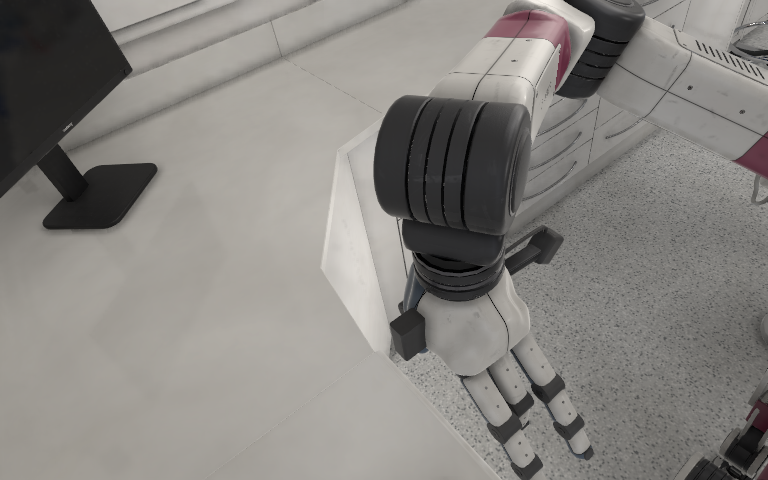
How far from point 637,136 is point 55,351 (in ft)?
7.82

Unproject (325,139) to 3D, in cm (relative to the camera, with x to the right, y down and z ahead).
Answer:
(-13.7, -23.5, 112.3)

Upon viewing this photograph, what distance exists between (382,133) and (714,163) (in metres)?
2.41

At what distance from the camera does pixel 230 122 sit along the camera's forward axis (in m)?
1.25

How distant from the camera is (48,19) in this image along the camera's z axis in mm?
931

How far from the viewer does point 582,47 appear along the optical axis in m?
0.41

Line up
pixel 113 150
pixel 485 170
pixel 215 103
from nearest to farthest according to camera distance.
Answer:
pixel 485 170 → pixel 113 150 → pixel 215 103

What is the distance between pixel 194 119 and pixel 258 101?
176 millimetres

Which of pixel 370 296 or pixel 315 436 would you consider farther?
pixel 370 296

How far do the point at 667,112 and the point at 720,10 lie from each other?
211.7 centimetres

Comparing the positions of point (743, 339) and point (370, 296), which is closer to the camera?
point (370, 296)

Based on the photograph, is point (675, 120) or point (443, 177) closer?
point (443, 177)

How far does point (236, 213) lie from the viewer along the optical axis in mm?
976

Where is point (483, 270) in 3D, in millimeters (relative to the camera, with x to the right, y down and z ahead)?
(60, 18, 289)

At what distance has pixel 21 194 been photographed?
1151mm

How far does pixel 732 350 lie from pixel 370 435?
56.92 inches

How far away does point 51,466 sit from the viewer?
0.65m

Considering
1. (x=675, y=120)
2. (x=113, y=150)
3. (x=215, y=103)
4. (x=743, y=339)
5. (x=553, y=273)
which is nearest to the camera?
(x=675, y=120)

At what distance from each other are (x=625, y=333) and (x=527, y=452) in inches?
58.15

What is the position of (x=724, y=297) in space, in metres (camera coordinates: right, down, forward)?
(1.175, 0.198, 1.658)

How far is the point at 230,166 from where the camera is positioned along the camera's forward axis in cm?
110.2

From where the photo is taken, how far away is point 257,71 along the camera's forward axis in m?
1.45

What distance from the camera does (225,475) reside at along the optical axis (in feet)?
1.98
